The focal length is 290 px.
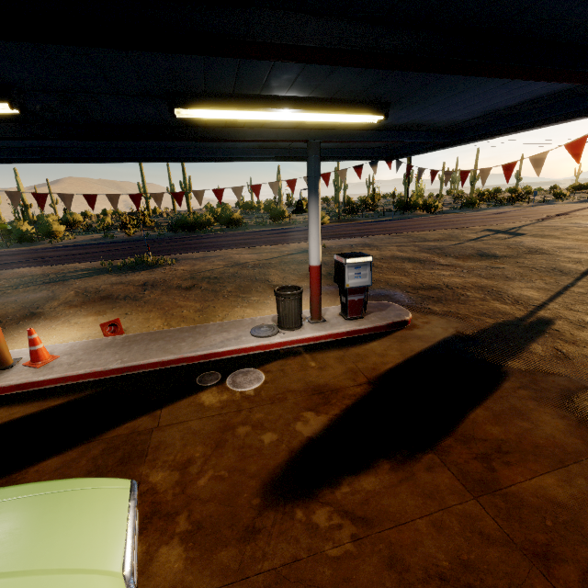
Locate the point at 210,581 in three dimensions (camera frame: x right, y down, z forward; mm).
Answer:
(-702, 2422, 2480)

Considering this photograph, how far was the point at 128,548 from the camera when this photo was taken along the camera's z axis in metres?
2.01

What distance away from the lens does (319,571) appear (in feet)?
8.27

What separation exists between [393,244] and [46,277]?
16.2 metres

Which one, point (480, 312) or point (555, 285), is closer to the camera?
point (480, 312)

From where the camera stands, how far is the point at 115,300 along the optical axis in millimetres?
9336

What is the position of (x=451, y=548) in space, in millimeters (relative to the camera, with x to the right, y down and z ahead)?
(1438, 2319, 2684)

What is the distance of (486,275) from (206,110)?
1070cm

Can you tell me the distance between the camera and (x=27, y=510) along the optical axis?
7.00 feet

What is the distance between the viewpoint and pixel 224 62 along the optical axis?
9.31ft

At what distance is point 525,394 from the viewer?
15.0ft

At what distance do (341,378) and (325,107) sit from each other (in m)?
4.22

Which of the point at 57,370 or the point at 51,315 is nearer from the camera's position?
the point at 57,370

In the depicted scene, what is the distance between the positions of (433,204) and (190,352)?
32.2m

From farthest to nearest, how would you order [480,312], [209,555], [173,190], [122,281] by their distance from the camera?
[173,190] → [122,281] → [480,312] → [209,555]

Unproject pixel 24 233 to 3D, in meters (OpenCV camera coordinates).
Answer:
(-21.65, -4.83, 23.61)

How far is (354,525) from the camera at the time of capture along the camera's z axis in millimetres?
2852

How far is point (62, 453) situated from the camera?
382 centimetres

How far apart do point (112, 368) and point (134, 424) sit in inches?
65.2

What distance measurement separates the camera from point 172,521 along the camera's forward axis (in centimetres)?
296

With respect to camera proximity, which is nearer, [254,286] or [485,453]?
[485,453]

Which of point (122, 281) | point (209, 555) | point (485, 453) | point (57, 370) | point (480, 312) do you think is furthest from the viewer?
point (122, 281)

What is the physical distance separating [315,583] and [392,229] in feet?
68.1
